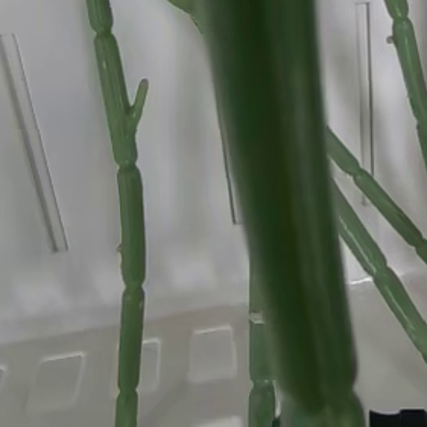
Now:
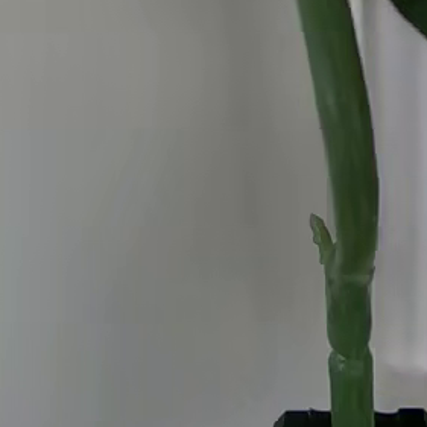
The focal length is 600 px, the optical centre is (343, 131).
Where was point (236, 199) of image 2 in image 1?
out of view
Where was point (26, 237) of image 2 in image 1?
out of view
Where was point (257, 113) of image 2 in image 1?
out of view
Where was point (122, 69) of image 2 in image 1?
out of view
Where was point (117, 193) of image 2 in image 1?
out of view
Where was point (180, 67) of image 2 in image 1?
out of view
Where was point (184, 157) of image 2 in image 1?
out of view
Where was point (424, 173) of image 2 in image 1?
out of view
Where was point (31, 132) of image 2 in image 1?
out of view
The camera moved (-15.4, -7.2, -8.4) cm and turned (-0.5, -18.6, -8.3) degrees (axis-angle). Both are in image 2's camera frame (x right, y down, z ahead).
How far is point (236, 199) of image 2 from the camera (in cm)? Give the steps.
In image 1: out of view, so can't triangulate
Depth: about 31.1 cm
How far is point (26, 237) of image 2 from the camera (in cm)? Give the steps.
In image 1: out of view, so can't triangulate
Depth: about 33.8 cm
